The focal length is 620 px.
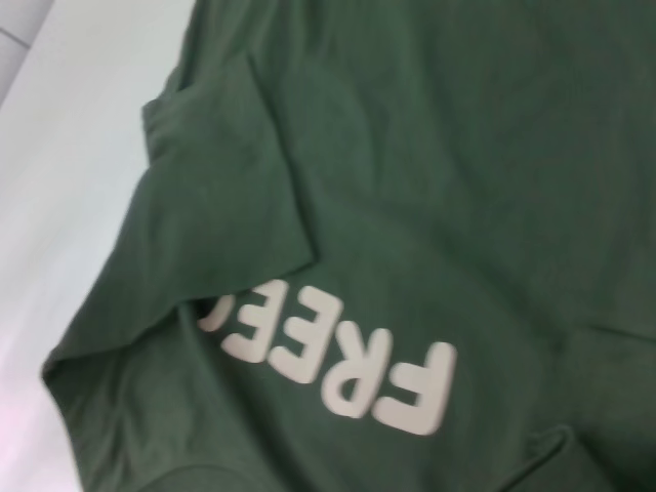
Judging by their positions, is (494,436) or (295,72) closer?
(494,436)

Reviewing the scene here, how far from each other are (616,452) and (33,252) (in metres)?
0.516

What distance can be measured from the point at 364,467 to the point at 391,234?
0.124 meters

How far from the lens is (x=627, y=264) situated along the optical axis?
0.272 m

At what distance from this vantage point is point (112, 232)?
517 millimetres

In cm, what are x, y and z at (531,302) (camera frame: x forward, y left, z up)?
(29.0, -9.2, -2.5)

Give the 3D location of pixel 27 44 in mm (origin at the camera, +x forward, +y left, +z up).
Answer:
(745, 365, 243)

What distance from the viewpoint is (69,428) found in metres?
0.439

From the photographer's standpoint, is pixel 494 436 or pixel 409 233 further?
pixel 409 233

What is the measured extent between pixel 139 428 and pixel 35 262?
0.804 feet

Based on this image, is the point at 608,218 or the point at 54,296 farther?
the point at 54,296

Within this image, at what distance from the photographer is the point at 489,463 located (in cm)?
27.6

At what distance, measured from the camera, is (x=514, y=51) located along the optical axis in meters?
0.340

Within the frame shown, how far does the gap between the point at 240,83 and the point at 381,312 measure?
219mm

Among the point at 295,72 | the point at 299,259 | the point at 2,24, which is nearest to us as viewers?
the point at 299,259

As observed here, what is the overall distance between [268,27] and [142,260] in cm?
19.5

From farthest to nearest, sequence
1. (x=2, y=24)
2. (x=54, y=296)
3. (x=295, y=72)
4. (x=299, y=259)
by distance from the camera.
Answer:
(x=2, y=24) > (x=54, y=296) > (x=295, y=72) > (x=299, y=259)

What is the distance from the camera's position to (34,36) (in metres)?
0.747

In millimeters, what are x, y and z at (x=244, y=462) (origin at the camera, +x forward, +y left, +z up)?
(343, 49, -118)

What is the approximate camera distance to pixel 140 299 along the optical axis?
1.382 feet

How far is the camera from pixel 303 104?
0.420m

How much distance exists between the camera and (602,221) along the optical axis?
28.4cm

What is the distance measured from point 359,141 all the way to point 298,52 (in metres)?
0.100
